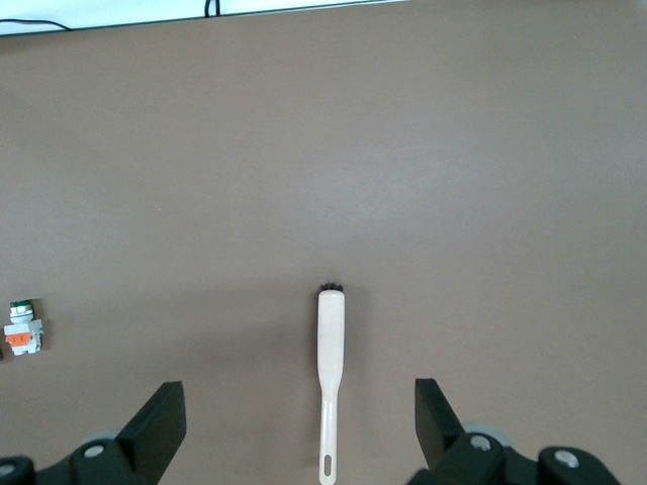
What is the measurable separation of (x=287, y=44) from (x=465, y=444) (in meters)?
0.628

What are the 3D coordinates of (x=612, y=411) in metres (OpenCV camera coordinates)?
(0.467, 0.274, 0.633)

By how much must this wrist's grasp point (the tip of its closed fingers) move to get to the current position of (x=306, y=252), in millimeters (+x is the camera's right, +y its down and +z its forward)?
(-20, -47, 456)

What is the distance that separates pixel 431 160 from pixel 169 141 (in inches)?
16.21

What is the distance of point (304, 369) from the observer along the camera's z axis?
630mm

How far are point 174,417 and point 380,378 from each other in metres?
0.534

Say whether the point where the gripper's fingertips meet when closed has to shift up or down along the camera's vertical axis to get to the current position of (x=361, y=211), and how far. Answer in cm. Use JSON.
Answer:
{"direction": "up", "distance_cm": 11.1}

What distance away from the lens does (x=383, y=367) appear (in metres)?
0.630

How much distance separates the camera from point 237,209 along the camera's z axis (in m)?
0.616

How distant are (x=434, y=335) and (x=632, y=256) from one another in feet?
1.125

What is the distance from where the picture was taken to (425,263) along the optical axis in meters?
0.621

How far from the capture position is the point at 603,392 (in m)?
0.631

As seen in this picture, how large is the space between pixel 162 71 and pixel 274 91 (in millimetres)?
179

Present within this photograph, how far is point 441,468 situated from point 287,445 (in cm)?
61.2

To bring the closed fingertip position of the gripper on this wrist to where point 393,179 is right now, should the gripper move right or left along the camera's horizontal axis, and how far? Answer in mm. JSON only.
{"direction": "right", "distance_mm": 117}

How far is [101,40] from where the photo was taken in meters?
0.605

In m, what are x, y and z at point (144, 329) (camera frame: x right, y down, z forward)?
(-0.293, 0.138, 0.626)

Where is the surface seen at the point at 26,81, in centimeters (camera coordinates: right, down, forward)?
(-46.8, -25.5, 60.6)

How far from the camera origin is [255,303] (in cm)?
62.5

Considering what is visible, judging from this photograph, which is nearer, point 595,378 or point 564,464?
point 564,464

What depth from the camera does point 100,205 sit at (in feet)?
2.020

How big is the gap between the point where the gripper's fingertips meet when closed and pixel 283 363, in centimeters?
48.7

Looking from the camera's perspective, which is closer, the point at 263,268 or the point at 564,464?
the point at 564,464

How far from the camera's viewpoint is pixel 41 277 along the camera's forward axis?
2.036 feet

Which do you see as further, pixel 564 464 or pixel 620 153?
pixel 620 153
